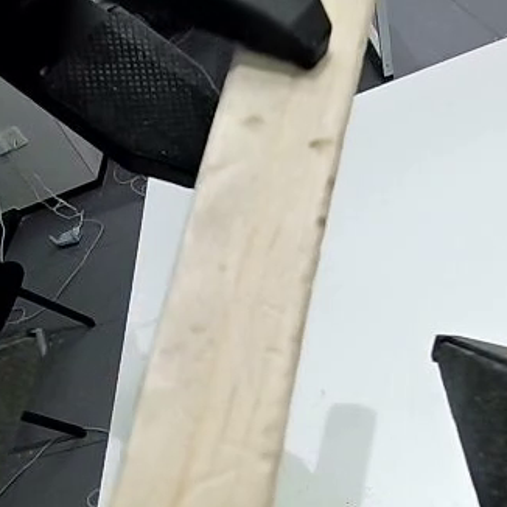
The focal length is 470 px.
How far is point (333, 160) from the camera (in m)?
0.08
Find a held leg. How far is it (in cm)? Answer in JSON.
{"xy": [246, 332], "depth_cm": 7.7}
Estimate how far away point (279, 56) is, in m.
0.09
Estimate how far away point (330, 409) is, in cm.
35.7
